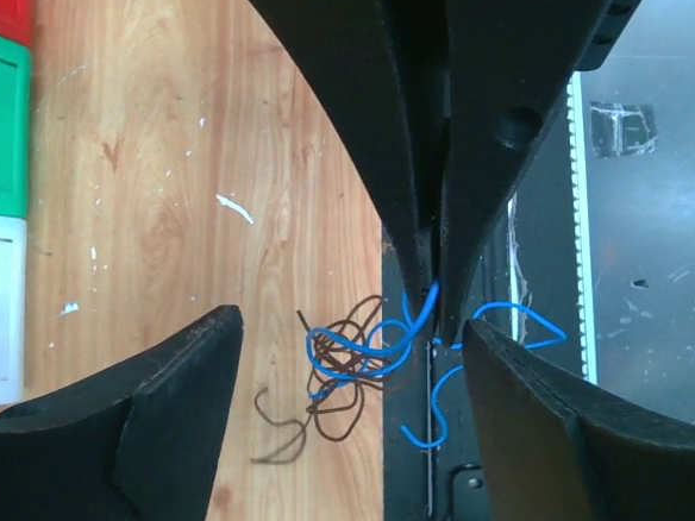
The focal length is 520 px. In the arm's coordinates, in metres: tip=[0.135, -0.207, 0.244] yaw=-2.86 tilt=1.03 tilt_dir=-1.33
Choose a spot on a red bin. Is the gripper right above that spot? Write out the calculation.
Red bin: at (1, 14)
Spot straight below the gripper: (331, 333)
Gap right in the image ≈ -0.229 m
Gap up in the image ≈ 0.208 m
Image right, in the arm's axes = (cos(yaw), sin(yaw)) = (cos(-2.86), sin(-2.86)) = (-0.961, -0.278)
Image up, in the arm's axes = (-sin(yaw), cos(yaw)) = (0.278, -0.961)
Move = gap right · image right + gap up · image up = -0.229 · (-0.961, -0.278) + 0.208 · (0.278, -0.961) = (0.278, -0.136) m
Target = tip + move = (0.135, -0.207) + (0.278, -0.136) = (0.413, -0.343) m
Distance to move = √(0.278² + (-0.136)²) = 0.309 m
Lined up (within 0.02 m)? 0.309 ≥ 0.02, so no
